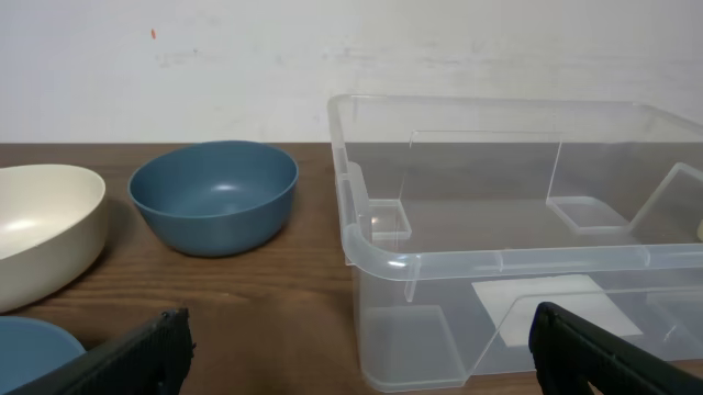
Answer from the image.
(1) Straight-line distance, gripper fingertips to the blue bowl at 211,192? Round it.
Solution: 0.38 m
(2) Fingertips: closer than 0.6 m to the container at 521,203?
Solution: Yes
